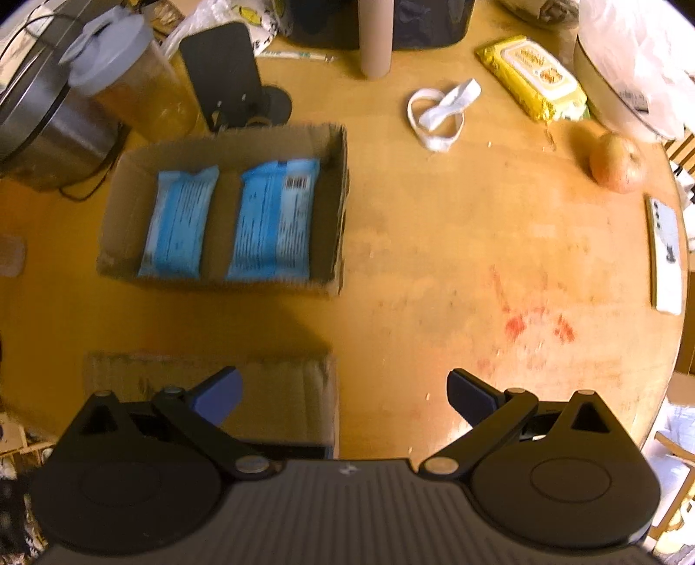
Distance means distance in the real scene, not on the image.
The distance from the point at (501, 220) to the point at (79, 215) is 46.6 centimetres.
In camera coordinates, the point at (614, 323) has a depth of 23.6 centimetres.
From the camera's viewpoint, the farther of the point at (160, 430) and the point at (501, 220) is the point at (501, 220).
